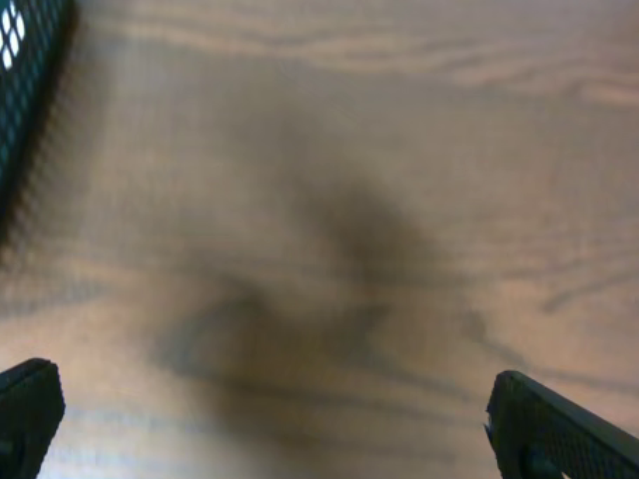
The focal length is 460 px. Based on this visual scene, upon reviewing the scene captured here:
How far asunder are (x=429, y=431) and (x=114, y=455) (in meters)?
0.159

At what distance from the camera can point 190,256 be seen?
0.836 feet

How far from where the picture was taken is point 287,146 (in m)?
0.300

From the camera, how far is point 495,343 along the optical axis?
277mm

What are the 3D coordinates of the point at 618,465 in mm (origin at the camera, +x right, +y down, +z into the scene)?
(40, 31, 66)

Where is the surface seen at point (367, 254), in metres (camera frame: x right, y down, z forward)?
(0.028, 0.009, 0.282)

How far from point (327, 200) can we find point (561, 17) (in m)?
0.299

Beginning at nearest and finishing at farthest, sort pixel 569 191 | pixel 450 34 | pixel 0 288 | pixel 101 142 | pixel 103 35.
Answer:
pixel 0 288 → pixel 101 142 → pixel 103 35 → pixel 569 191 → pixel 450 34

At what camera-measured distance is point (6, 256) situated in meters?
0.230

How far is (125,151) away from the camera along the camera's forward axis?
10.70 inches

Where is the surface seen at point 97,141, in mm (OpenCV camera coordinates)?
(-138, -61, 270)

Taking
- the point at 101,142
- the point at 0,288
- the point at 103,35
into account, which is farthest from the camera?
the point at 103,35

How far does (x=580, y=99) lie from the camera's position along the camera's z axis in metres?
0.382

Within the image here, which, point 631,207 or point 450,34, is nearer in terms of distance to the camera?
point 631,207

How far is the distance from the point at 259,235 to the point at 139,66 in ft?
0.487

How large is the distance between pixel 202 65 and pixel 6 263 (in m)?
0.182

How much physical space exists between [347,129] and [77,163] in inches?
6.95

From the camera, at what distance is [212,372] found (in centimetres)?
23.3

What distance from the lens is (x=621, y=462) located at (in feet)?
0.216

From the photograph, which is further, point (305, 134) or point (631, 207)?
point (631, 207)

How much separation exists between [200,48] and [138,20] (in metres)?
0.051

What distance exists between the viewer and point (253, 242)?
267mm

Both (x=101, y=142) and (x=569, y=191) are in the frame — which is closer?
(x=101, y=142)
